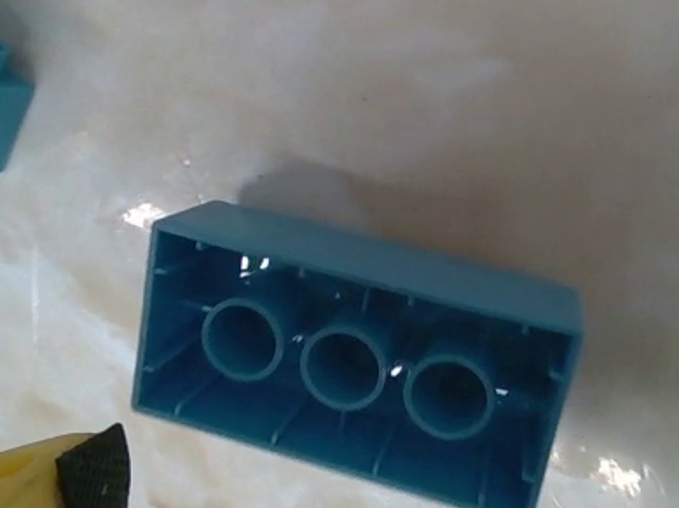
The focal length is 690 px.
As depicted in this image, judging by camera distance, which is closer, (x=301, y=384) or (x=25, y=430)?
(x=301, y=384)

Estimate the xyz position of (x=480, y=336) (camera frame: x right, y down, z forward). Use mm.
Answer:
(22, 13, 105)

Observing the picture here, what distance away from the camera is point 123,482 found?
0.10 m

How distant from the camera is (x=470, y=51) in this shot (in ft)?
0.35

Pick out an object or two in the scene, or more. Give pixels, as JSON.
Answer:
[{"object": "blue brick", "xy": [358, 358]}]

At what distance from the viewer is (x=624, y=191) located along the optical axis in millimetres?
106

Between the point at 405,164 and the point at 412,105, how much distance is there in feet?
0.03

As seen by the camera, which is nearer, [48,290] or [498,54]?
[498,54]

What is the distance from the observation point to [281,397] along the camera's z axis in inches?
4.62

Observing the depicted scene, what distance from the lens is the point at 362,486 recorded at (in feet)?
0.43

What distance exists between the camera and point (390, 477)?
10.5 centimetres

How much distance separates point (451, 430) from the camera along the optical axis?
0.10m

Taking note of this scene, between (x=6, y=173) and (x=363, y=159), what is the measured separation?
0.07 meters

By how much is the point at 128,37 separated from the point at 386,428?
8.1 centimetres

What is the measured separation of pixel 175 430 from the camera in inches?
5.55

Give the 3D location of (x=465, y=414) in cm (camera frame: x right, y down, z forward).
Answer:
(1.9, 2.4, 10.4)

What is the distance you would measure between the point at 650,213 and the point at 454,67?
3.9 cm
